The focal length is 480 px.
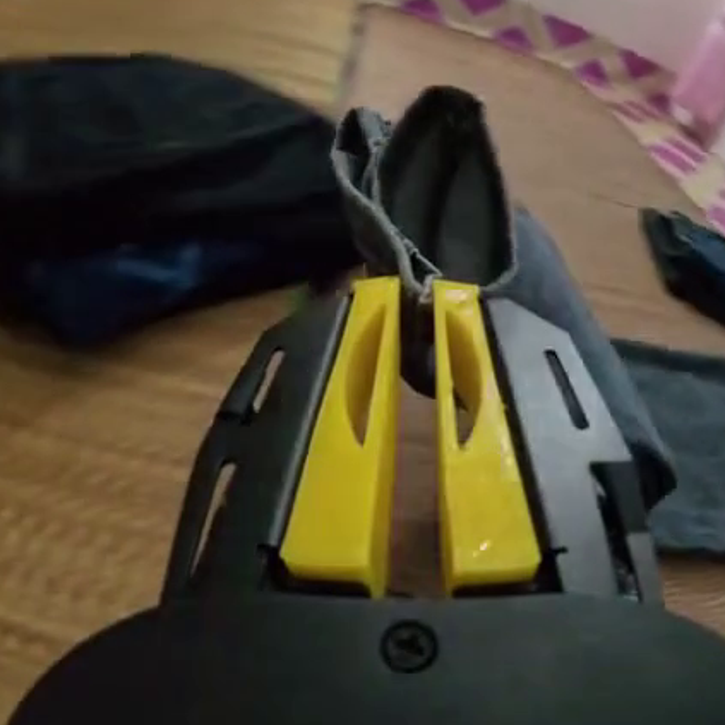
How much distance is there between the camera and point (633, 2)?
138.8cm

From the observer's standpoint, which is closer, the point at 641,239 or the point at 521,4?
the point at 641,239

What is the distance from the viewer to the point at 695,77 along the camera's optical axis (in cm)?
140.7

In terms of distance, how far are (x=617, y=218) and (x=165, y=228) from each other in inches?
28.75

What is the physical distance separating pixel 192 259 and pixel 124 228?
56 millimetres

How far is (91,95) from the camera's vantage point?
0.349m

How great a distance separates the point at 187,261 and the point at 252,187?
0.078 m

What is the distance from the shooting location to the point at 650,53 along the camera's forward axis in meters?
1.556

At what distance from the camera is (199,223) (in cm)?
33.8

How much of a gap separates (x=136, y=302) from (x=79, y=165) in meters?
0.103

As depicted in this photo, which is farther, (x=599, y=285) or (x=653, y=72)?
(x=653, y=72)

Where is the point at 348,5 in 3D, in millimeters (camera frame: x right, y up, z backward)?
(-74, 1097, -1244)

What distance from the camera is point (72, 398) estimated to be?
1.003 ft

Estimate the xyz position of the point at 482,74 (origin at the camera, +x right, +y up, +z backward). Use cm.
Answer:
(31.4, 77.3, -112.3)

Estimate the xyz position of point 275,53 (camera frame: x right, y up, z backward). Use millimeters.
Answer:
(-186, 582, -805)

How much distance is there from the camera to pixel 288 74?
2.464 ft

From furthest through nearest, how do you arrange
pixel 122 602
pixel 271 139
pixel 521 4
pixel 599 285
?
pixel 521 4
pixel 599 285
pixel 271 139
pixel 122 602

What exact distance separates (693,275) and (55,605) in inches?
31.75

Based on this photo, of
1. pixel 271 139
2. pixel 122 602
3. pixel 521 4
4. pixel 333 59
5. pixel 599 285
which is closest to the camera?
pixel 122 602

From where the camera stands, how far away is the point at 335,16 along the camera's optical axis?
1114 mm

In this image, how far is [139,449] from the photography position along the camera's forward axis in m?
0.300

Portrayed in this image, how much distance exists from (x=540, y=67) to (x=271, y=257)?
61.40 inches

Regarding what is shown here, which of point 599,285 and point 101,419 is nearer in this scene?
point 101,419
